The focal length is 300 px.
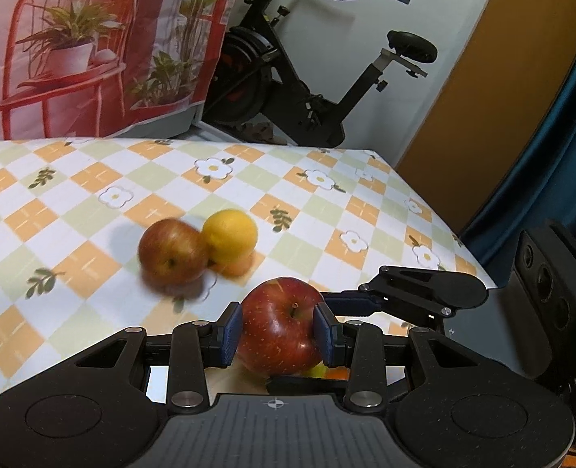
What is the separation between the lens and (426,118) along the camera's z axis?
81.4 cm

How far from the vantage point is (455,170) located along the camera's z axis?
844 mm

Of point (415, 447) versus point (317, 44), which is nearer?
point (415, 447)

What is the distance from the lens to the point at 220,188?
409 millimetres

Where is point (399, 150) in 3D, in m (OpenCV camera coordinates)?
(0.571, -0.426, 1.437)

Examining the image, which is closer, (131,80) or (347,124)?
(131,80)

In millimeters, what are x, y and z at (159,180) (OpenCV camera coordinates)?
(-171, -73, 379)

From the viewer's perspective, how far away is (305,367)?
0.498 ft

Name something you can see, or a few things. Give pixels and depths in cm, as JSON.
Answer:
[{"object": "tablecloth", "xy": [79, 215], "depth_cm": 29.0}, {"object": "dark red apple", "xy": [282, 324], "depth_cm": 15.5}, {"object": "brownish apple", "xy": [171, 252], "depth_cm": 24.6}, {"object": "exercise bike", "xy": [303, 85], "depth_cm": 104.5}, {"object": "yellow lemon", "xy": [230, 237], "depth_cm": 28.9}]

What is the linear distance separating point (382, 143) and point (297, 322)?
147.3 centimetres

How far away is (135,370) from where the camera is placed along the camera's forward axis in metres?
0.070

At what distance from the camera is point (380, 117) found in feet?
4.541

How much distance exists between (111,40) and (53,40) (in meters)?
0.202

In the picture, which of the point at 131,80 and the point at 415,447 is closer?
the point at 415,447

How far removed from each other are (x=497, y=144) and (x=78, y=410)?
1018 millimetres

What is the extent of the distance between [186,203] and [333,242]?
198 mm

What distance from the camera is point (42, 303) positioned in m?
0.207

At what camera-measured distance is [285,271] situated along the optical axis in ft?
1.124
